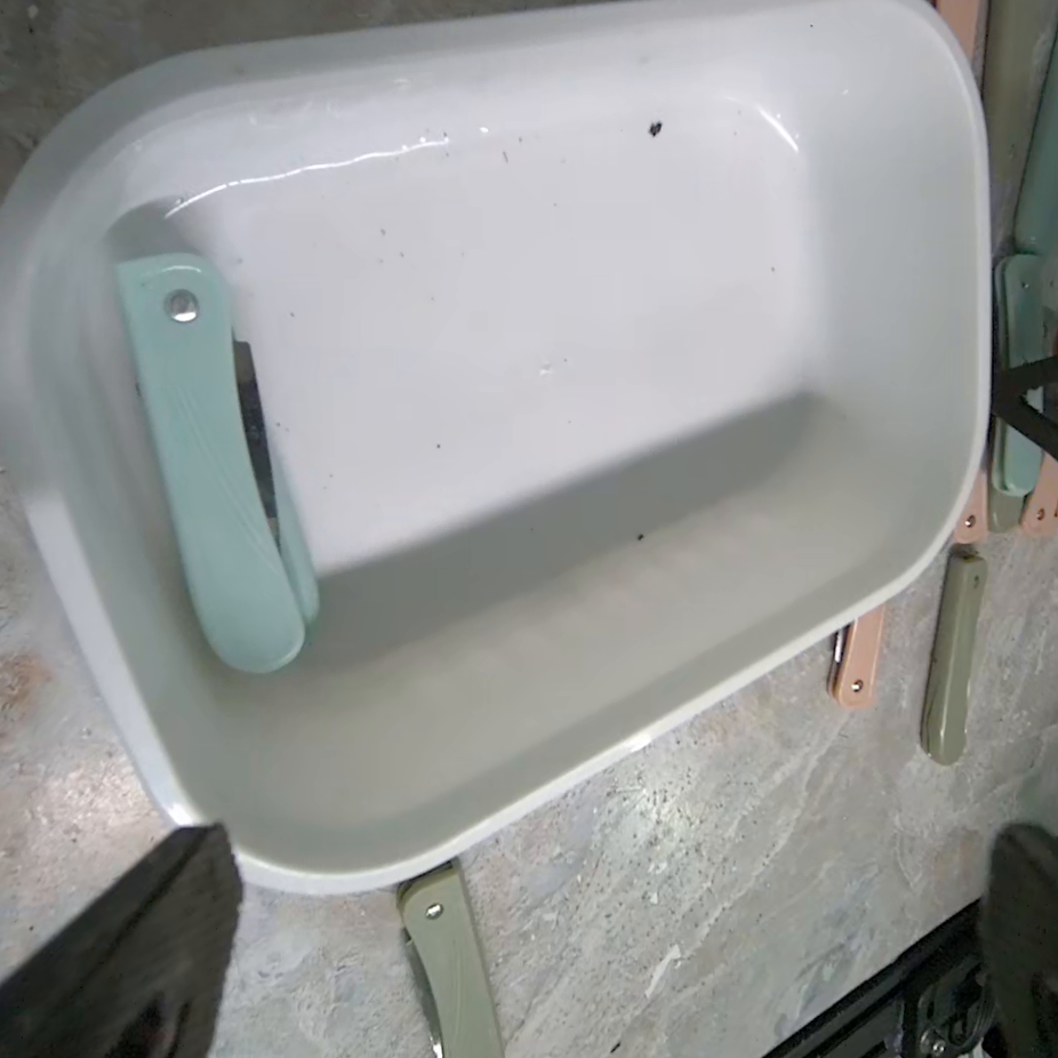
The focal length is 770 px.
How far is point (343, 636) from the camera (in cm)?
21.8
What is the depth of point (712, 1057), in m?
0.345
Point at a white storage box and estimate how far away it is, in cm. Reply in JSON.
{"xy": [884, 391], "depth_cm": 26.4}
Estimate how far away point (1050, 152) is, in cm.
32.7
